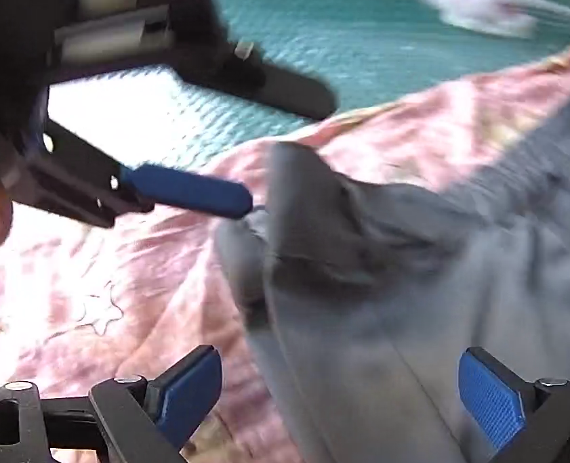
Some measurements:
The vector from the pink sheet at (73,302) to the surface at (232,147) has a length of sixteen centimetres.
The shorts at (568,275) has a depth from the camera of twenty-five centimetres.
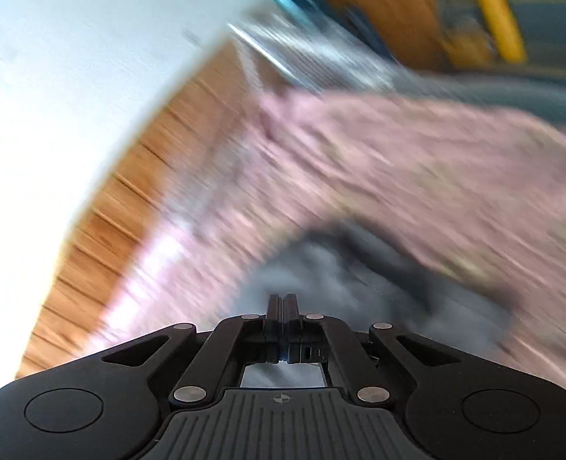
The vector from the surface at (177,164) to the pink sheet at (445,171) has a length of fifty-two centimetres.
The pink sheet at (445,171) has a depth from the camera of thirty-one centimetres.
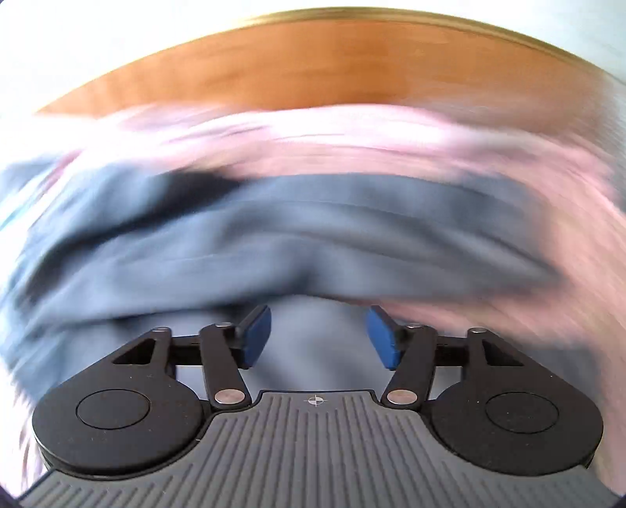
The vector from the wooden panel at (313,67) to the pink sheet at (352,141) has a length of fifteen centimetres.
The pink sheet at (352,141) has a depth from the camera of forty-five centimetres.
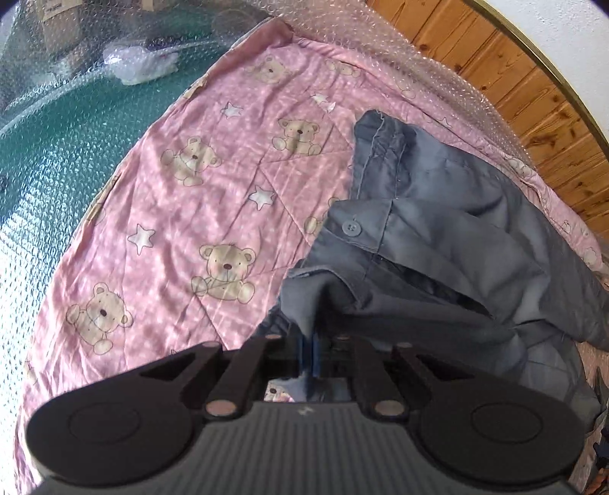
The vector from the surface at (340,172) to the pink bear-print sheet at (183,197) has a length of eighteen centimetres.
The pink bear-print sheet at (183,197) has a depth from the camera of twenty-six centimetres.
